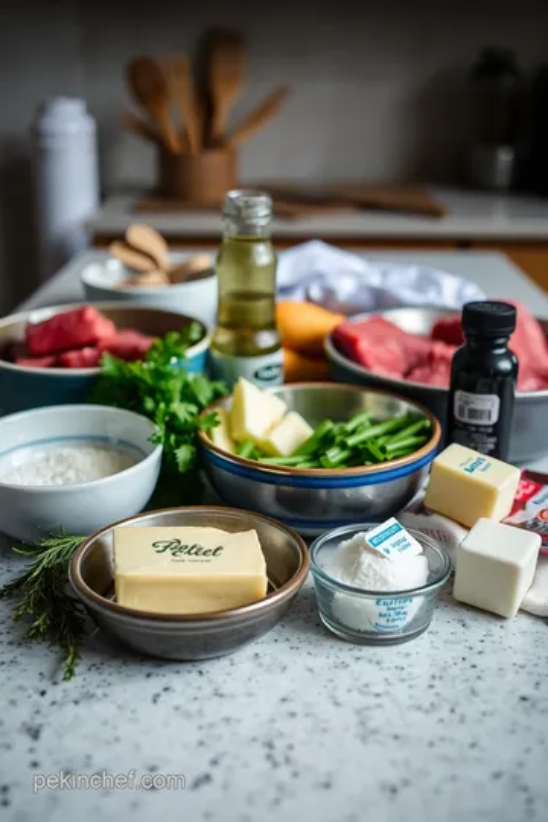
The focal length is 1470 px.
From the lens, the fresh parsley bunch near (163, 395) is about 1.107 meters away.
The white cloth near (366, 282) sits 1.501 meters from the camera.
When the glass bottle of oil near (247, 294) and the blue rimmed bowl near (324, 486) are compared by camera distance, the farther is the glass bottle of oil.
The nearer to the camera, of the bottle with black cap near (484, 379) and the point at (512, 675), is the point at (512, 675).
